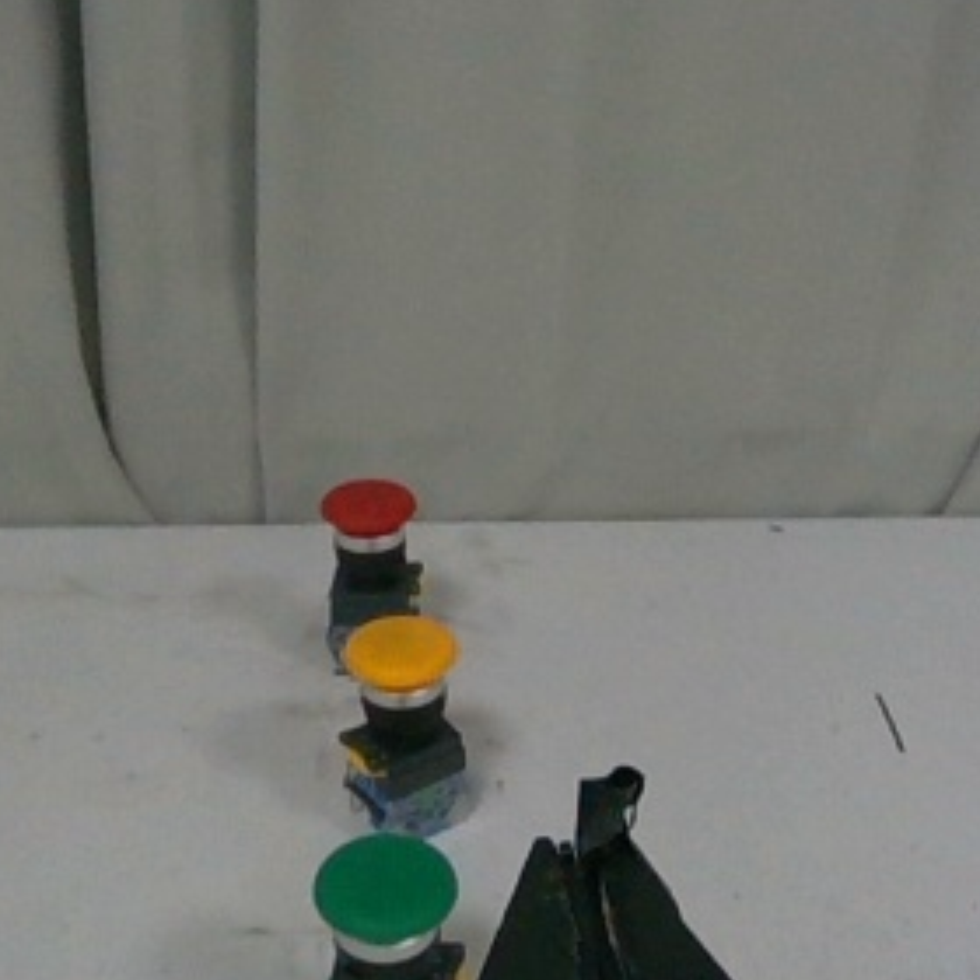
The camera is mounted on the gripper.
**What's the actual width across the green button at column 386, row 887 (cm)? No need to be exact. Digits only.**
4

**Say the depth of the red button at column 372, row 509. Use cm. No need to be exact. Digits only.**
55

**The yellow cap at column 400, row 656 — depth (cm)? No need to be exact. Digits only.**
47

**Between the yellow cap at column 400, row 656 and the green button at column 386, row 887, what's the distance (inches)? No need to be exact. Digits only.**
4

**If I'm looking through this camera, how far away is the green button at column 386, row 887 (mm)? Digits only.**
367

